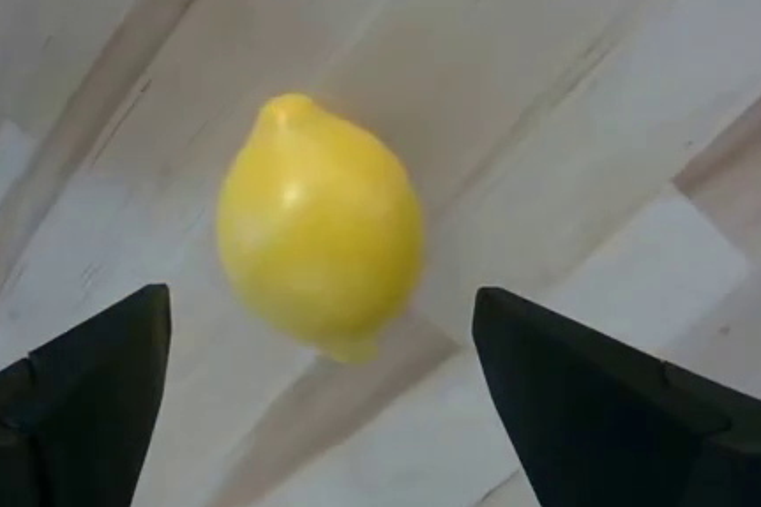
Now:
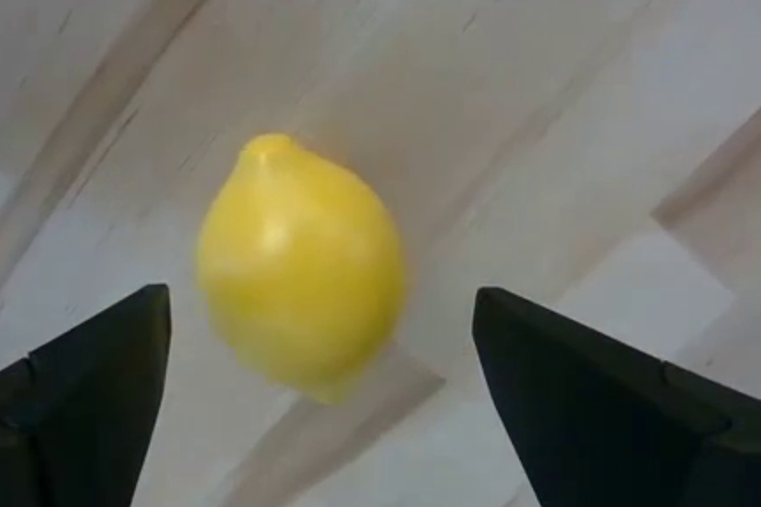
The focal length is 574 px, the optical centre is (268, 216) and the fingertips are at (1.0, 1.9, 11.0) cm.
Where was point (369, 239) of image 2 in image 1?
[387, 201]
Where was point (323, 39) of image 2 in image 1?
[340, 6]
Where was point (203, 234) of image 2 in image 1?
[222, 194]
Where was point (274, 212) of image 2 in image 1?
[294, 174]
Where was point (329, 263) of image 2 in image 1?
[347, 224]
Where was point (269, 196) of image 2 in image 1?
[288, 158]
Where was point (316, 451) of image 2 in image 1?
[333, 412]
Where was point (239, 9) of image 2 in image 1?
out of view
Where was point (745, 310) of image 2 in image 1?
out of view
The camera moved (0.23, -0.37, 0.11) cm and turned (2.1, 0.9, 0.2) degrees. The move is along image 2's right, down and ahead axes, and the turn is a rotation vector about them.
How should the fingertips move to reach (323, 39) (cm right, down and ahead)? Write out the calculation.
Match in image 1: (340, 6)
Lens distortion: small
Corrected for the turn = (340, 6) rotated by (-2.1, -0.9, -0.2) degrees = (329, 30)
Shift in y = 30 - 39 = -9 px, too small to triangulate
Estimated depth ≈ 12.6 cm
Right of the camera = (x - centre x) × depth / focal length = (323 - 268) × 12.6 / 574 = 1.2 cm
Down from the camera = (y - centre y) × depth / focal length = (39 - 216) × 12.6 / 574 = -3.9 cm
Offset = (right, down, depth) - fingertips = (1.2, -3.9, 12.6) - (1.0, 1.9, 11.0) = (0.2, -5.8, 1.6) cm
Between the fingers? no
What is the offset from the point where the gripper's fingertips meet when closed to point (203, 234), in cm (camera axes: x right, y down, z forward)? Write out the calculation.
Match in image 1: (222, 194)
Lens distortion: small
Corrected for the turn = (222, 194) rotated by (-2.1, -0.9, -0.2) degrees = (213, 215)
Shift in y = 215 - 234 = -19 px
Pixels from centre = 215 - 216 = -1 px
Depth = (focal length × move down - pixels from centre × move ahead) / shift = (574 × (-0.37) - (-1) × 0.11) / (-19) = (-212.38 - (-0.11)) / (-19) = -212.27 / (-19) = 11.2 cm
Right of the camera = (x - centre x) × depth / focal length = (203 - 268) × 11.2 / 574 = -1.3 cm
Down from the camera = (y - centre y) × depth / focal length = (234 - 216) × 11.2 / 574 = 0.4 cm
Offset = (right, down, depth) - fingertips = (-1.3, 0.4, 11.2) - (1.0, 1.9, 11.0) = (-2.3, -1.5, 0.2) cm
Between the fingers? maybe
